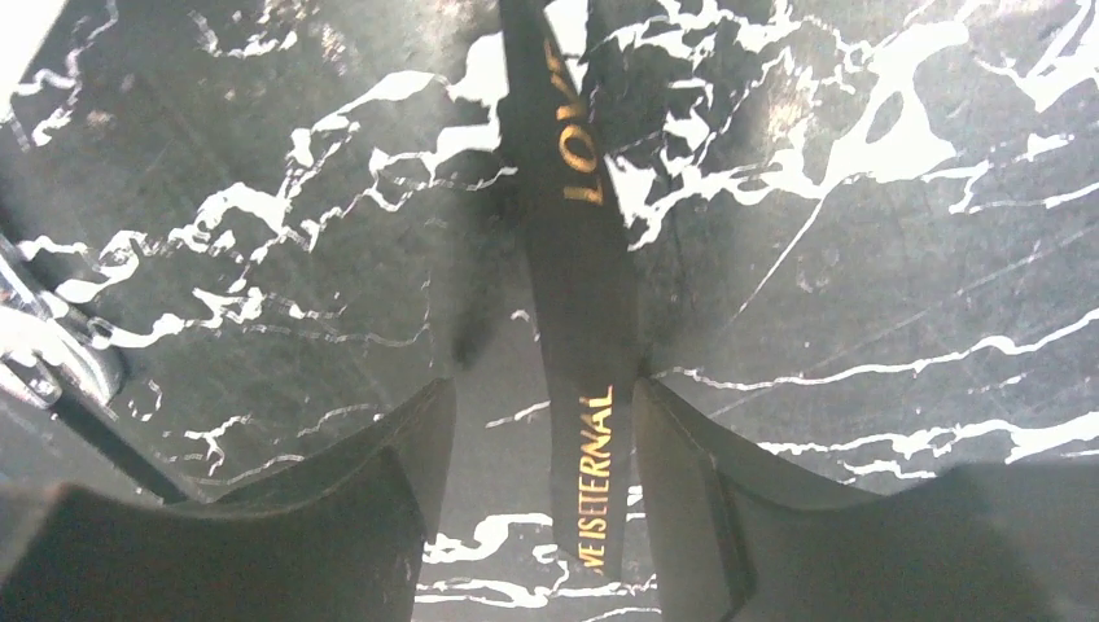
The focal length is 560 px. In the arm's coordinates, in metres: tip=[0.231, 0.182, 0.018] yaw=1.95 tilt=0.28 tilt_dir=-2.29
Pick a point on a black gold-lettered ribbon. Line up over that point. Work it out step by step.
Black gold-lettered ribbon: pixel (574, 232)
Going straight down, the gripper lands at: (545, 374)
Error right in the picture ≈ 0.006 m
Error up in the picture ≈ 0.045 m
Picture right, in the arm's axes = (cos(yaw), sin(yaw)) = (cos(1.95), sin(1.95)) = (-0.370, 0.929)
Picture up, in the arm's axes = (-sin(yaw), cos(yaw)) = (-0.929, -0.370)
Move = error right * picture right + error up * picture up = 0.006 * (-0.370, 0.929) + 0.045 * (-0.929, -0.370) = (-0.044, -0.011) m
Goal = tip + move = (0.231, 0.182) + (-0.044, -0.011) = (0.187, 0.171) m
Length of the move = sqrt((-0.044)^2 + (-0.011)^2) = 0.045 m
Lined up before moving (within 0.02 m)? 0.045 >= 0.02, so no
